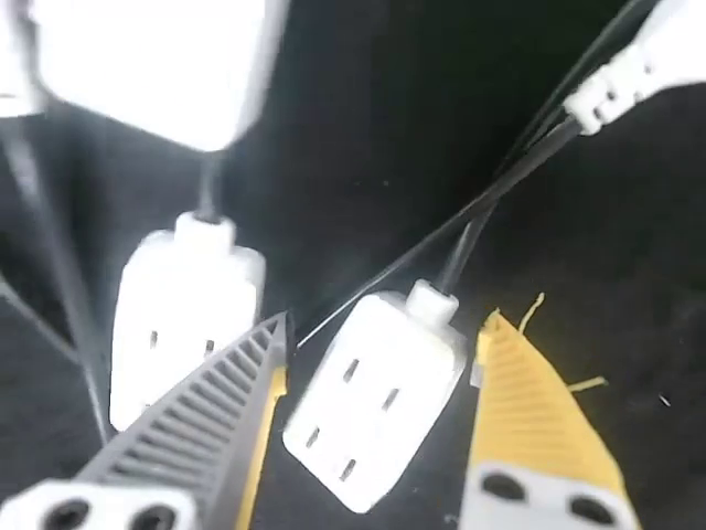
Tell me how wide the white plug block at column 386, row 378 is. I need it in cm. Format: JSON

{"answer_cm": 3.3}

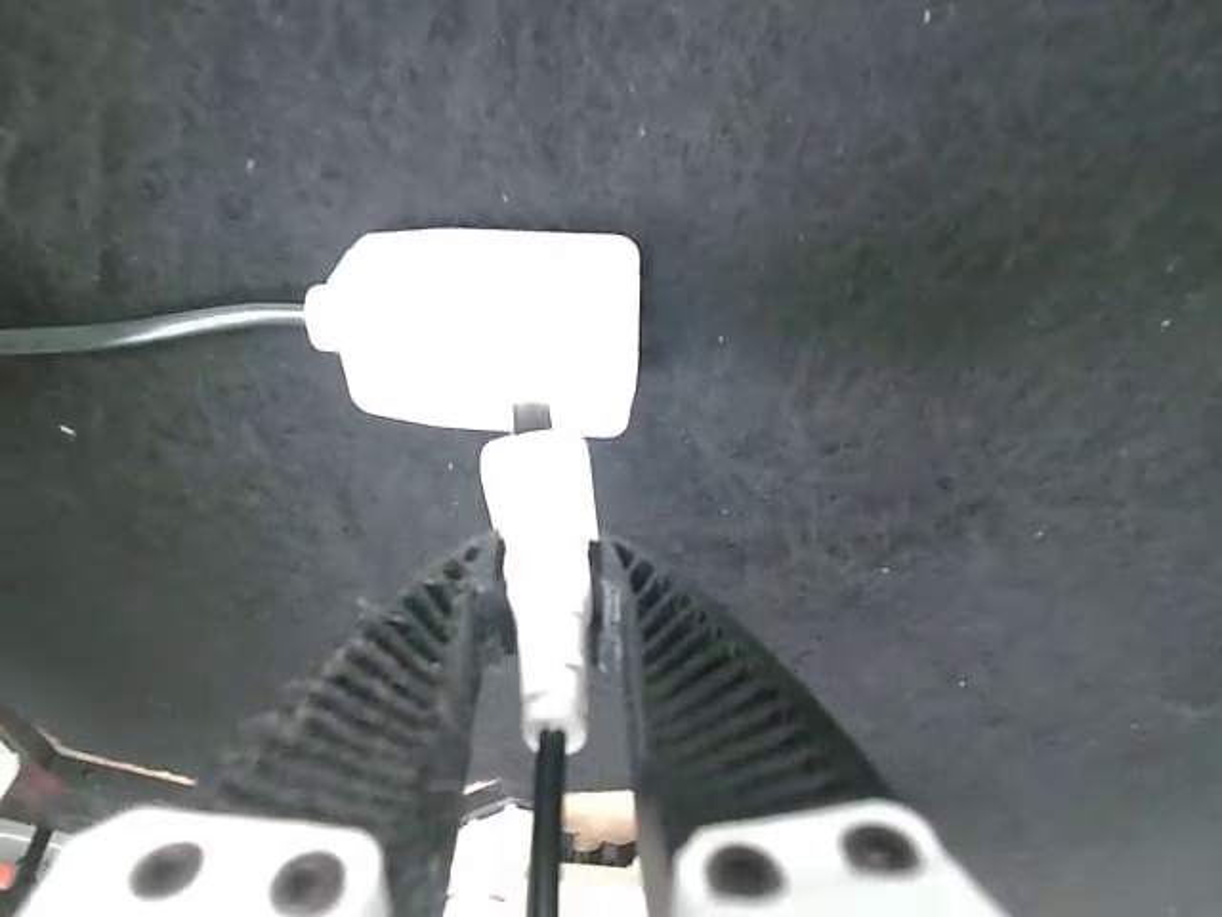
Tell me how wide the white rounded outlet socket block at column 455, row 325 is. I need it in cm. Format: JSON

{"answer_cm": 3.4}

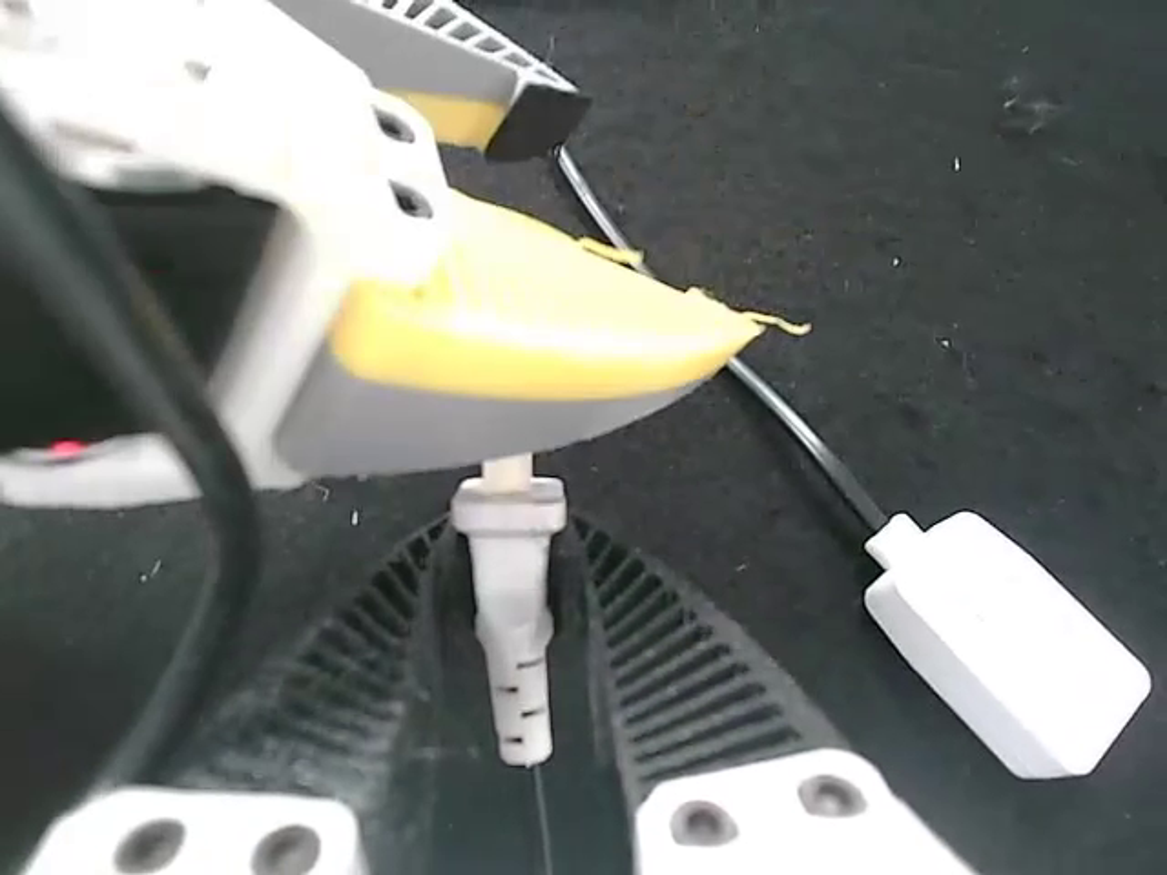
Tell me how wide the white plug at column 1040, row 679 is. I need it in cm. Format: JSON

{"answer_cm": 3.3}

